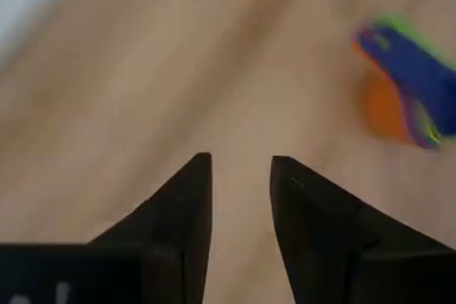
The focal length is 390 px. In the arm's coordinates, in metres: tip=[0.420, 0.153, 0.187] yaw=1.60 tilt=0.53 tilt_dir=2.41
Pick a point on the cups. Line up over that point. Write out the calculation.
Cups: at (418, 97)
Spot straight below the gripper: (131, 139)
Gap right in the picture ≈ 0.217 m
Gap up in the picture ≈ 0.031 m
Picture right, in the arm's axes = (cos(yaw), sin(yaw)) = (cos(1.60), sin(1.60)) = (-0.029, 1.000)
Picture up, in the arm's axes = (-sin(yaw), cos(yaw)) = (-1.000, -0.029)
Move = gap right * picture right + gap up * picture up = 0.217 * (-0.029, 1.000) + 0.031 * (-1.000, -0.029) = (-0.037, 0.216) m
New position = tip + move = (0.420, 0.153) + (-0.037, 0.216) = (0.383, 0.369) m
Distance to move = sqrt((-0.037)^2 + 0.216^2) = 0.219 m
Lined up to begin with (within 0.02 m)? 0.219 >= 0.02, so no
